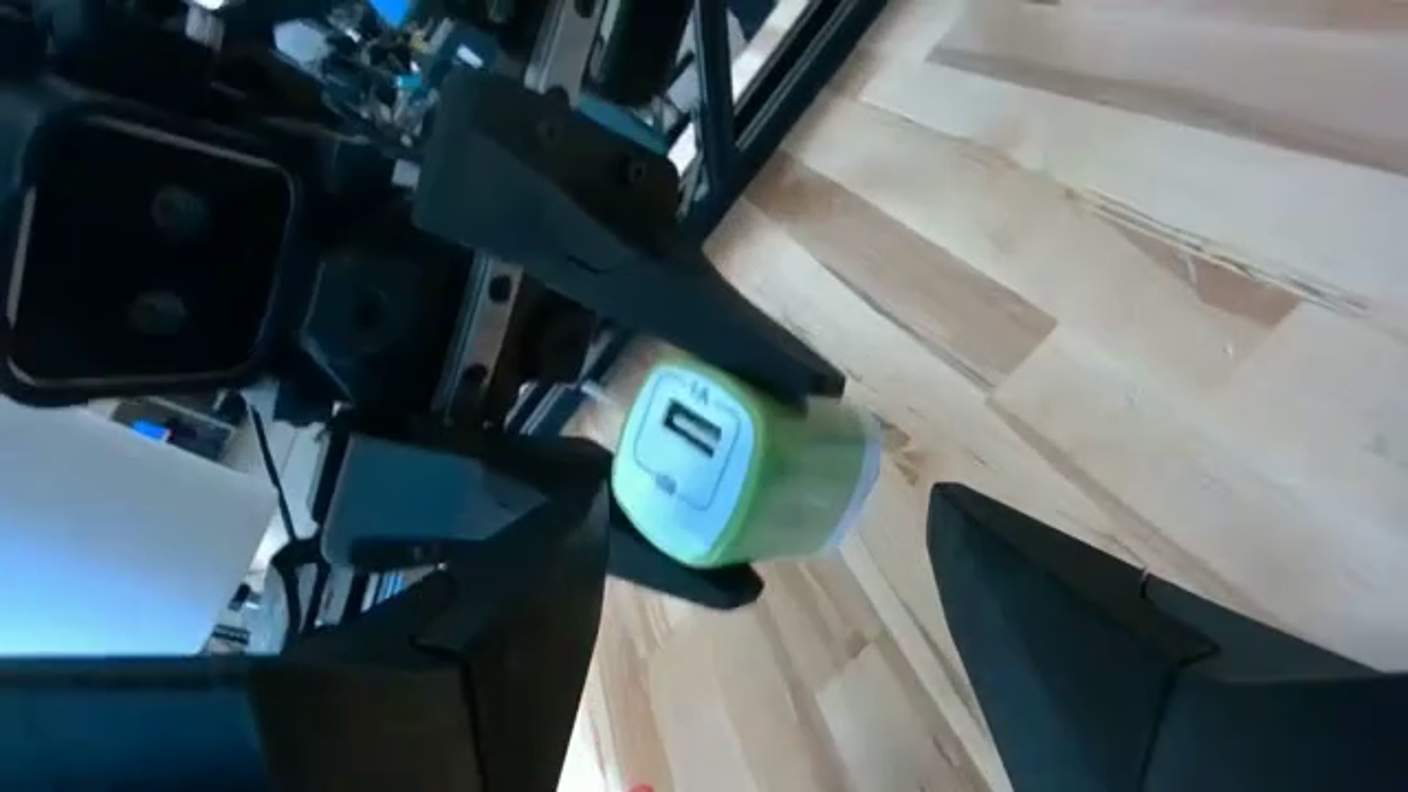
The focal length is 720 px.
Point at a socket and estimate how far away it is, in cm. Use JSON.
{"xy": [687, 443], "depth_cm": 10.9}
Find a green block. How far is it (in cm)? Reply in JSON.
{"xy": [738, 467], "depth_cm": 10.3}
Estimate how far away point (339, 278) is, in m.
0.136
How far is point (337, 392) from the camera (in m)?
0.146
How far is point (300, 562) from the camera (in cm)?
14.6
